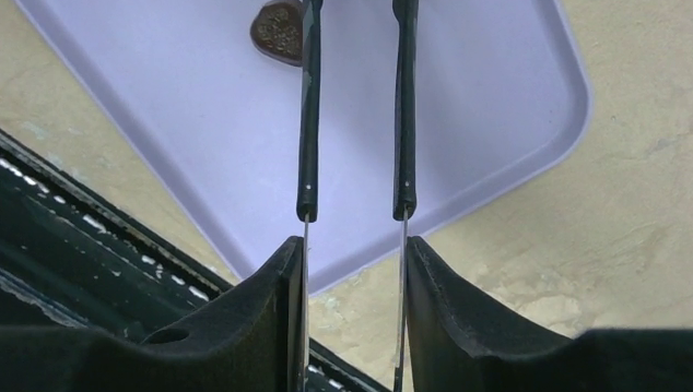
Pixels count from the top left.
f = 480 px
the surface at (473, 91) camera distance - 25.2 cm
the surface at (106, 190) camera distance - 26.6 cm
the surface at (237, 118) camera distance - 25.3 cm
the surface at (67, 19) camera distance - 23.0 cm
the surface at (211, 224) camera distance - 27.0 cm
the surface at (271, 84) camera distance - 24.7 cm
